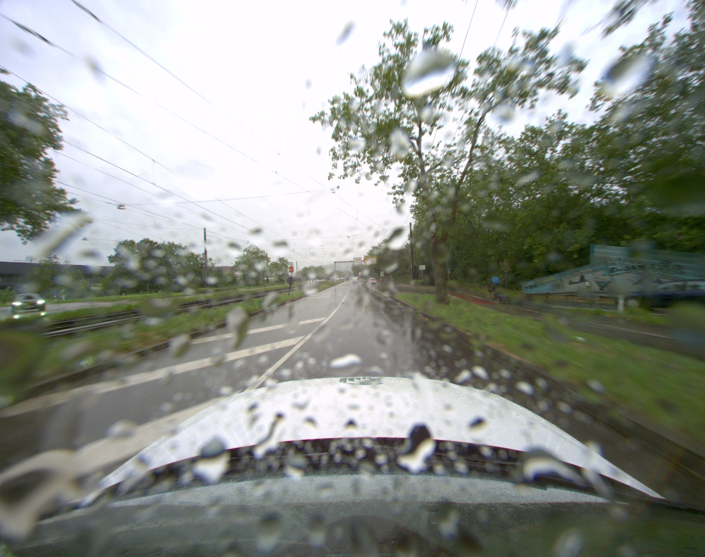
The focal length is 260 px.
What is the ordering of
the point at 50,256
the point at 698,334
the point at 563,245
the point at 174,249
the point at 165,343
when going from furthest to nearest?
the point at 174,249 > the point at 50,256 > the point at 563,245 > the point at 698,334 > the point at 165,343

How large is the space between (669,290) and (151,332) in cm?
1991

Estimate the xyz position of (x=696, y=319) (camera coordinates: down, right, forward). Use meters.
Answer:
(1.34, 10.77, 8.38)

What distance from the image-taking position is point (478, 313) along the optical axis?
9.75 m

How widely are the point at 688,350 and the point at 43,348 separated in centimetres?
1239

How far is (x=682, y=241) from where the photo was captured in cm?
1365

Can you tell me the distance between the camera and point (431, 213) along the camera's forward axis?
11.9m

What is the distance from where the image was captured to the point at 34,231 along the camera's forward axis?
25745 mm

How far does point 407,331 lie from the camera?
7.30 meters

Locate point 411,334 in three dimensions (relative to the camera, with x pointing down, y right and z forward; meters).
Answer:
(1.51, 1.43, 7.01)

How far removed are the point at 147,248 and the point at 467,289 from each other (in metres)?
59.1

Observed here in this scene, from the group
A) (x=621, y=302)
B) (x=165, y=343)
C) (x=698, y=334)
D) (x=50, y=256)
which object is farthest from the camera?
(x=50, y=256)

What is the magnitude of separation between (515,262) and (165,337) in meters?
30.3

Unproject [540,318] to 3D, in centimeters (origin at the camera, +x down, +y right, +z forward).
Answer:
(156, 701, 1010)

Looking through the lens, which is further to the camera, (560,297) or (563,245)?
(563,245)

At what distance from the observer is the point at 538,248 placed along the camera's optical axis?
20651 mm

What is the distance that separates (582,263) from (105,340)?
27.5 m

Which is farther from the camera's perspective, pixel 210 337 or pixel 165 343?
pixel 210 337

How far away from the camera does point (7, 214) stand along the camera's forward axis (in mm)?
18447

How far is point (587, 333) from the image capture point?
6696 mm

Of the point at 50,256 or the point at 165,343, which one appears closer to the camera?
the point at 165,343

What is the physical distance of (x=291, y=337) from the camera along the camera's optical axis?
6.75 metres

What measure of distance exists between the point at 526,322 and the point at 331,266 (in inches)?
2646
